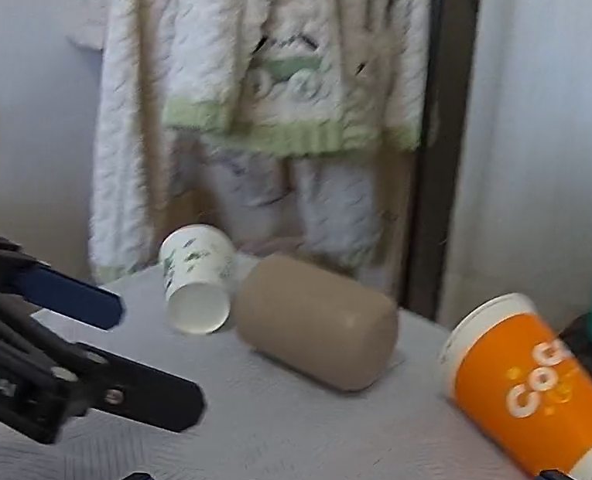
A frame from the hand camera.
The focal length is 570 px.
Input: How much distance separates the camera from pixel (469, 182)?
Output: Approx. 1064 mm
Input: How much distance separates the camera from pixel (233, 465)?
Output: Approx. 322 mm
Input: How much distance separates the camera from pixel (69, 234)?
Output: Approx. 1584 mm
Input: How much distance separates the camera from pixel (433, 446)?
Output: Approx. 347 mm
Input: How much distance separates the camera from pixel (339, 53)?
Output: Approx. 872 mm
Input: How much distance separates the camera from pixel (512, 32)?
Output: Approx. 945 mm
